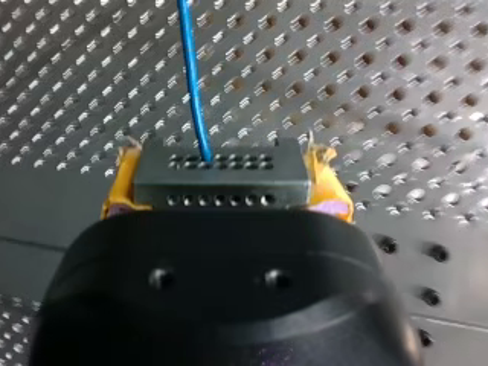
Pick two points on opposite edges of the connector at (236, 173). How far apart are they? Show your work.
Physical span ≈ 4.3 cm
Edge pixels: (136, 173), (307, 173)
Span in the image = 307 - 136 = 171 px
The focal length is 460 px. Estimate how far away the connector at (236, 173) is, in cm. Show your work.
Depth = focal length × physical span / span in the image = 460 × 4.3 / 171 = 11.6 cm
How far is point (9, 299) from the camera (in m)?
0.40
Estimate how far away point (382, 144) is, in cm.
28.4
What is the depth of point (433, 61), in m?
0.27
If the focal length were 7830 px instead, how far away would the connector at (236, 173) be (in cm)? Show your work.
Depth = focal length × physical span / span in the image = 7830 × 4.3 / 171 = 196.9 cm
